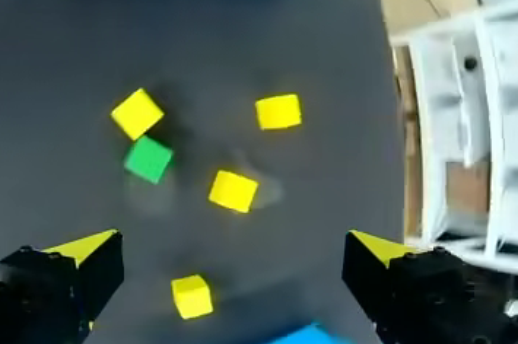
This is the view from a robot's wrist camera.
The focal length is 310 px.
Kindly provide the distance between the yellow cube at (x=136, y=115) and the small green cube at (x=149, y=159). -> The segment joining the yellow cube at (x=136, y=115) and the small green cube at (x=149, y=159) has a length of 1.5 inches.
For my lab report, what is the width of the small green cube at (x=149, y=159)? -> The breadth of the small green cube at (x=149, y=159) is about 1.3 inches.
